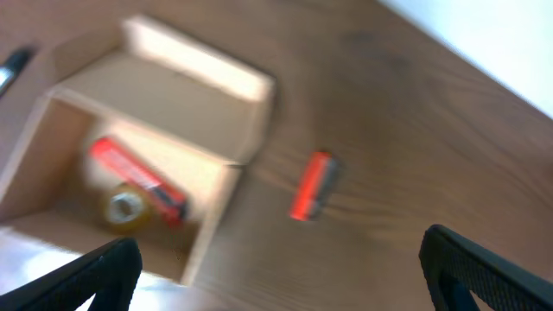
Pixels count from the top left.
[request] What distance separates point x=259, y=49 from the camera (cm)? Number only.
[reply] 41.0
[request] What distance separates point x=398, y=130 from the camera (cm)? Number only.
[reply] 45.8
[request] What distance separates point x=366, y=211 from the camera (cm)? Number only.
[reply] 44.1
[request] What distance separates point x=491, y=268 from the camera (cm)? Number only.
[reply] 6.6
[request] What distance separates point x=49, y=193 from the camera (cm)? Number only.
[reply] 33.5
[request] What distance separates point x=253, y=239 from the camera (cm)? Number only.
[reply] 40.1
